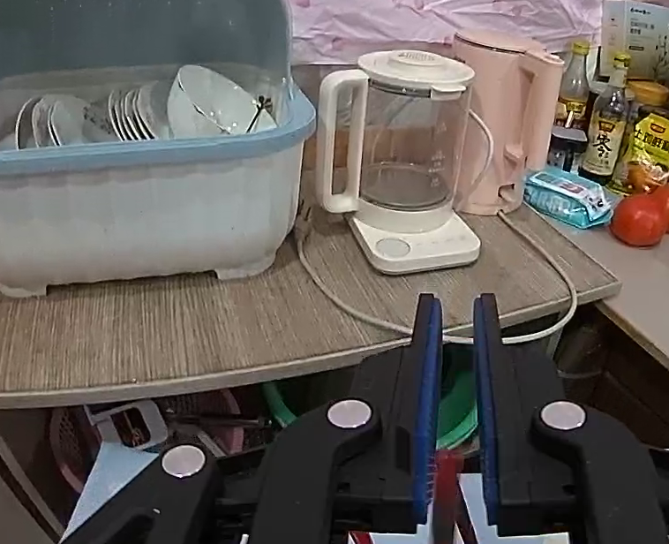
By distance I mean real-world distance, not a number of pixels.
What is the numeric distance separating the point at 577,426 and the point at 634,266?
0.737m

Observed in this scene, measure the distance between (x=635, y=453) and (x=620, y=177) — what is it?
97.1cm

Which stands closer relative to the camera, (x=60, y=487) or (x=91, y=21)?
(x=91, y=21)

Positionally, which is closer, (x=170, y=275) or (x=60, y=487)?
(x=170, y=275)

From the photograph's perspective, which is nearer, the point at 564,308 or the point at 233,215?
the point at 233,215

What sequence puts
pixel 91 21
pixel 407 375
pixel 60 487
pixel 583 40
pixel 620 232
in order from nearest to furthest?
1. pixel 407 375
2. pixel 91 21
3. pixel 60 487
4. pixel 620 232
5. pixel 583 40

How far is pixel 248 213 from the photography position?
530 mm

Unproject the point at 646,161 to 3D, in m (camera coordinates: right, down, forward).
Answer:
(0.550, -0.185, 0.836)

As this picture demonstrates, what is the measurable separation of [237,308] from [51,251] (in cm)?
20.1

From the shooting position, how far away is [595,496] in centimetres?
5.8

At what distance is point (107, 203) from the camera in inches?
18.66

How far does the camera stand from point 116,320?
1.730 feet

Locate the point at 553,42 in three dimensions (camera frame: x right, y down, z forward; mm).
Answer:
(395, -416, 871)

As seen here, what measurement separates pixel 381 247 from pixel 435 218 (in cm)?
8.2

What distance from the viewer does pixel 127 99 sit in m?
0.588

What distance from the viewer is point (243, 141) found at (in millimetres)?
473

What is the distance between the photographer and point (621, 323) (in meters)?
0.609

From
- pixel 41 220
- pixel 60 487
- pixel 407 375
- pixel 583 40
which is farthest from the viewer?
pixel 583 40

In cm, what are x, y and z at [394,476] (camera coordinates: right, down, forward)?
(0.7, 2.9, 7.4)

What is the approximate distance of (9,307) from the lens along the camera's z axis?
1.699 ft

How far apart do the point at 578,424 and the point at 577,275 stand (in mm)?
622

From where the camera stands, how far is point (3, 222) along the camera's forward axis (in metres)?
0.452

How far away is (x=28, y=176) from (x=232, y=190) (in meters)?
0.197
